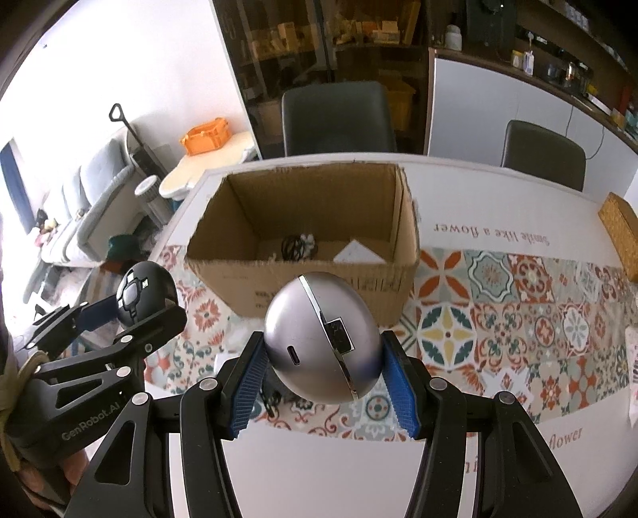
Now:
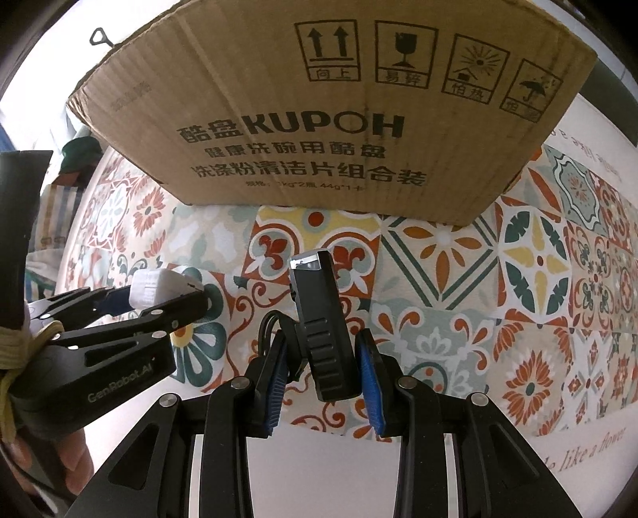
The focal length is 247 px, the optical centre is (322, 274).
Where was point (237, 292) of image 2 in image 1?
hidden
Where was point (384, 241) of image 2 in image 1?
hidden
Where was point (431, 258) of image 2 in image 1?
hidden
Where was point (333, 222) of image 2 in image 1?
hidden
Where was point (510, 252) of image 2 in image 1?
[425, 333]
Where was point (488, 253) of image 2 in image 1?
[409, 337]
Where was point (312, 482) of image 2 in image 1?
[321, 469]
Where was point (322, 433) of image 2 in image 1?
[325, 437]
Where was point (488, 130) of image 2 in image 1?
[380, 295]
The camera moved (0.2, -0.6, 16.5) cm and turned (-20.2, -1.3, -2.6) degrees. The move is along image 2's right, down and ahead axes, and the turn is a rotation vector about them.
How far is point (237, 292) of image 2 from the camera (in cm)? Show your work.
Same point in image 1: hidden, so can't triangulate
Depth by eye ≈ 16.7 cm
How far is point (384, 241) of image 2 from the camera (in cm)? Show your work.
Same point in image 1: hidden, so can't triangulate
Depth by eye ≈ 16.0 cm
